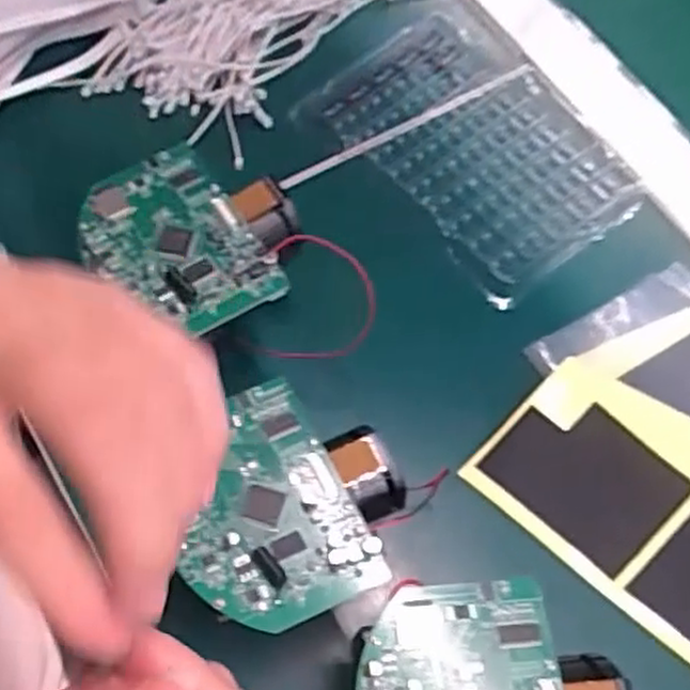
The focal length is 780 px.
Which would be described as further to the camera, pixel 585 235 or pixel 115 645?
pixel 585 235

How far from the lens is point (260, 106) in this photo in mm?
466

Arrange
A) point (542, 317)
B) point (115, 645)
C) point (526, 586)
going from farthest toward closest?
point (542, 317), point (526, 586), point (115, 645)

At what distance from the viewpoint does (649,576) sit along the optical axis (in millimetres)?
356

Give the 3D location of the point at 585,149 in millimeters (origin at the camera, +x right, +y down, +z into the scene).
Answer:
(127, -101, 480)

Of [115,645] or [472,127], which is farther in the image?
[472,127]

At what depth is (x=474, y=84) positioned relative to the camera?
1.641 ft

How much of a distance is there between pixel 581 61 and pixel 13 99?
32.8cm

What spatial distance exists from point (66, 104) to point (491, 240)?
0.258 metres

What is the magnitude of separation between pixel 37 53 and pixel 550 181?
0.303 meters

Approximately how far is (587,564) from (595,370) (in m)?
0.096

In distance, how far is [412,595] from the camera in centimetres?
27.9

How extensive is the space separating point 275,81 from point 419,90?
0.269 ft

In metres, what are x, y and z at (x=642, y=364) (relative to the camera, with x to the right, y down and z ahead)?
(0.142, 0.014, 0.412)

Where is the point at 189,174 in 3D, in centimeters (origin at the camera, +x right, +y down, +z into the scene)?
(-7.2, -7.4, 36.7)

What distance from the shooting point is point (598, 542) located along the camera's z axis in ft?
1.186

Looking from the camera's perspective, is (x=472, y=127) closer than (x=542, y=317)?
No

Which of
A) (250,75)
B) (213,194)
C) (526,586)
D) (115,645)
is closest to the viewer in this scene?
(115,645)

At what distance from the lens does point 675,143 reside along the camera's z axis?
19.42 inches

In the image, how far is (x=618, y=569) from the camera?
1.172 feet

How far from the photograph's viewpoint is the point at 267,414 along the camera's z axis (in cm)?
31.1

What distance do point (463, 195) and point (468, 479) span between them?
163mm

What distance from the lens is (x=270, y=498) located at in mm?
294
